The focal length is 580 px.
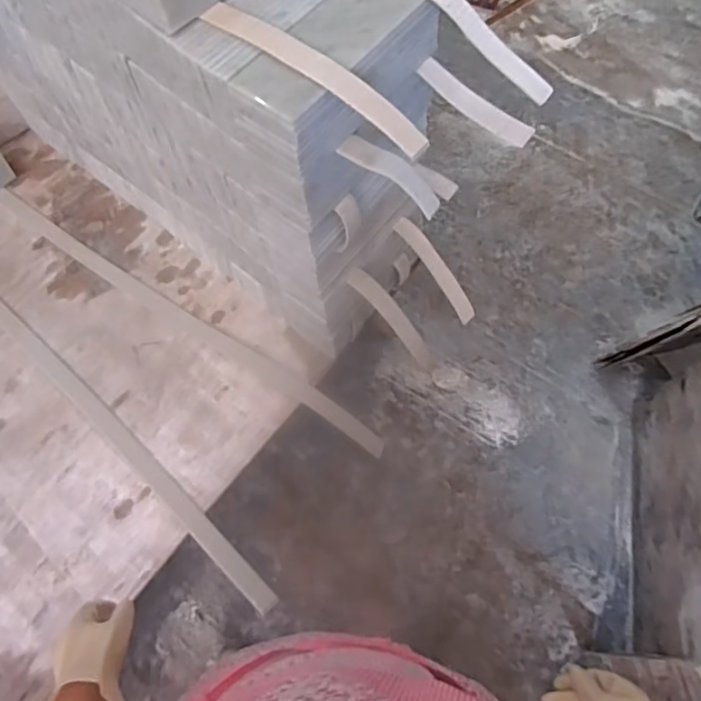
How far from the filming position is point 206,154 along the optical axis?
839 mm

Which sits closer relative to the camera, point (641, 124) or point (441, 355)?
point (441, 355)

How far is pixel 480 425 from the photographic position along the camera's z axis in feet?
4.657

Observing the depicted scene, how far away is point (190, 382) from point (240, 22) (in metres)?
0.678

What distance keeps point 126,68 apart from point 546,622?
1294 millimetres

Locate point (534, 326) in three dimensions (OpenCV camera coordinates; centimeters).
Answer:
(46.6, -7.1, 153.6)

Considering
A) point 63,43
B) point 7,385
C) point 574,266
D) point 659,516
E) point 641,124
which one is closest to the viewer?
point 63,43

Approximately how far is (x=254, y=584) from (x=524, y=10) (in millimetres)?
2047

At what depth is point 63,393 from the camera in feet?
3.672

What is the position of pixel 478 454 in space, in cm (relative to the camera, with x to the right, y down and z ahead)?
(28.7, 22.9, 140.0)

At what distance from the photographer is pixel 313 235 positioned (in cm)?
82.8

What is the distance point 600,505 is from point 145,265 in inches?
44.85

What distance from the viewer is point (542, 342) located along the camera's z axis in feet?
5.004

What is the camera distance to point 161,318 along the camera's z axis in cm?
118.0

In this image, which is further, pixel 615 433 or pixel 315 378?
pixel 615 433

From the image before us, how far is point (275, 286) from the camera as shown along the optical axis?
108.6 cm

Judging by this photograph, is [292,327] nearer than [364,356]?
Yes

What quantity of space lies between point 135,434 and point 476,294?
91.2cm

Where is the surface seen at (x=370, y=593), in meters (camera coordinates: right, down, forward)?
(0.036, 0.484, 1.261)

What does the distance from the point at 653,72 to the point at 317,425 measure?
1.635m

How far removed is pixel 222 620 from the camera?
4.066 feet

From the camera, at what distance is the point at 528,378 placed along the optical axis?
4.860 ft

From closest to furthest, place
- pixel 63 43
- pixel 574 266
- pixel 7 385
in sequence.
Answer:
pixel 63 43
pixel 7 385
pixel 574 266
